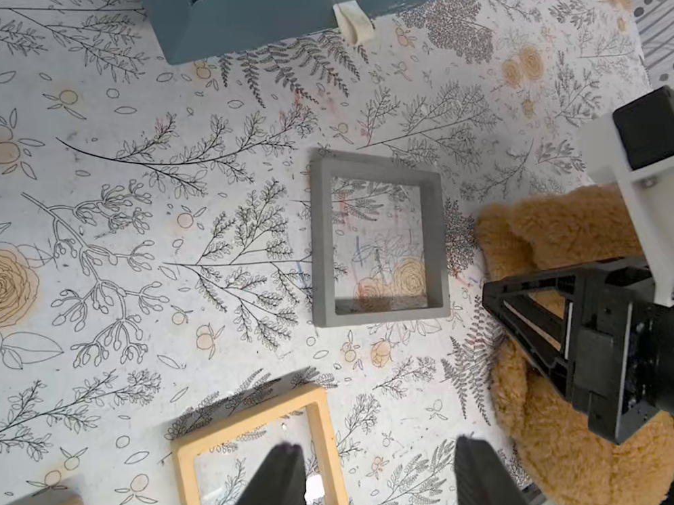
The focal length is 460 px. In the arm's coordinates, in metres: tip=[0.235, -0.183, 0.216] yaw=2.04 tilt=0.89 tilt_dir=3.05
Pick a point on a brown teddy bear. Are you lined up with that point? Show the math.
Brown teddy bear: pixel (606, 480)
Going straight down, the gripper lands at: (177, 374)
Error right in the image ~ 0.289 m
Error up in the image ~ -0.078 m
Image right, in the arm's axes = (cos(yaw), sin(yaw)) = (cos(2.04), sin(2.04)) = (-0.452, 0.892)
Image up, in the arm's axes = (-sin(yaw), cos(yaw)) = (-0.892, -0.452)
Move = error right * image right + error up * image up = 0.289 * (-0.452, 0.892) + (-0.078) * (-0.892, -0.452) = (-0.061, 0.293) m
Goal = tip + move = (0.235, -0.183) + (-0.061, 0.293) = (0.174, 0.110) m
Length of the move = sqrt((-0.061)**2 + 0.293**2) = 0.299 m
Lined up (within 0.02 m)? 0.299 >= 0.02, so no
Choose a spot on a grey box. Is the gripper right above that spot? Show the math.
Grey box: pixel (331, 164)
Going straight down, the gripper lands at: (177, 374)
Error right in the image ~ 0.092 m
Error up in the image ~ 0.134 m
Image right, in the arm's axes = (cos(yaw), sin(yaw)) = (cos(2.04), sin(2.04)) = (-0.452, 0.892)
Image up, in the arm's axes = (-sin(yaw), cos(yaw)) = (-0.892, -0.452)
Move = error right * image right + error up * image up = 0.092 * (-0.452, 0.892) + 0.134 * (-0.892, -0.452) = (-0.161, 0.021) m
Goal = tip + move = (0.235, -0.183) + (-0.161, 0.021) = (0.074, -0.162) m
Length of the move = sqrt((-0.161)**2 + 0.021**2) = 0.162 m
Lined up (within 0.02 m)? 0.162 >= 0.02, so no
